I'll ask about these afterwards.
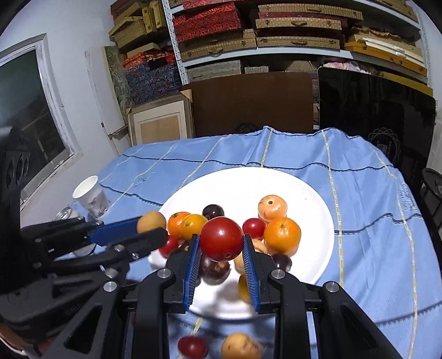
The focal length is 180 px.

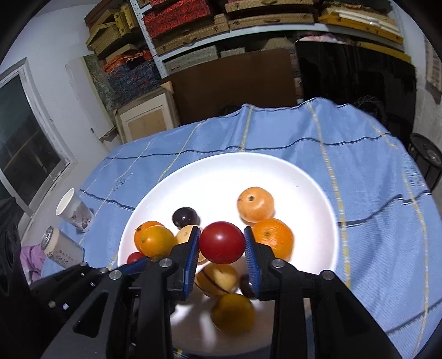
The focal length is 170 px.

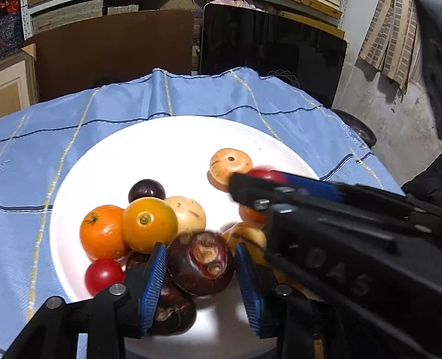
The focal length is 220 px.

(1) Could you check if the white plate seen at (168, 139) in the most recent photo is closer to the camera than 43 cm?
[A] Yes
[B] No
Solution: [A] Yes
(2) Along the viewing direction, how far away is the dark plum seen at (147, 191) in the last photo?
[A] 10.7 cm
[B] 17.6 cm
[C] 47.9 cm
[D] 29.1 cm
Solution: [B] 17.6 cm
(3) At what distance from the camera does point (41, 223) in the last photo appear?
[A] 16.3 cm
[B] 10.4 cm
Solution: [A] 16.3 cm
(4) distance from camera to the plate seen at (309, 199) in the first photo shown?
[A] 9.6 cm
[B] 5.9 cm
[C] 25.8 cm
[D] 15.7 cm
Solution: [C] 25.8 cm
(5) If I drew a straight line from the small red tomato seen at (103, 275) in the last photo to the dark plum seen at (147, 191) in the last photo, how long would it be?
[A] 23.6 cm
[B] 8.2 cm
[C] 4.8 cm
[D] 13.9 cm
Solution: [B] 8.2 cm
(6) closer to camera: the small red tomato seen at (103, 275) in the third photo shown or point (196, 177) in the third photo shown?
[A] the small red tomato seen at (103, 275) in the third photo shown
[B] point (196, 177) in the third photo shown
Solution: [A] the small red tomato seen at (103, 275) in the third photo shown
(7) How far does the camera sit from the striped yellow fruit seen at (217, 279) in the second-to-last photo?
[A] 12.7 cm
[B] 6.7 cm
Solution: [A] 12.7 cm
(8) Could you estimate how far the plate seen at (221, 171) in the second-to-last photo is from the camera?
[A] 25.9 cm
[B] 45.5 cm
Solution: [A] 25.9 cm
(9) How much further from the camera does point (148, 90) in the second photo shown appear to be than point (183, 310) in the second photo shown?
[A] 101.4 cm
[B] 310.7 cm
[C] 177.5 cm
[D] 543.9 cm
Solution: [A] 101.4 cm
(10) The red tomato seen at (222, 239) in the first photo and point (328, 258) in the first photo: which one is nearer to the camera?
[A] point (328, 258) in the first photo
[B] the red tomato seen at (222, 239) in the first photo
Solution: [B] the red tomato seen at (222, 239) in the first photo
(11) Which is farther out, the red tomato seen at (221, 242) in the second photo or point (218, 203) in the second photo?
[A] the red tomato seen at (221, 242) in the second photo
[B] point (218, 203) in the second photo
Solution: [B] point (218, 203) in the second photo
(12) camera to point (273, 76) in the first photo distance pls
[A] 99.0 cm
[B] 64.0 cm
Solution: [A] 99.0 cm
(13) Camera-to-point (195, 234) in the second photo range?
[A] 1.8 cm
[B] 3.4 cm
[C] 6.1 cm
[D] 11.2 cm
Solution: [D] 11.2 cm
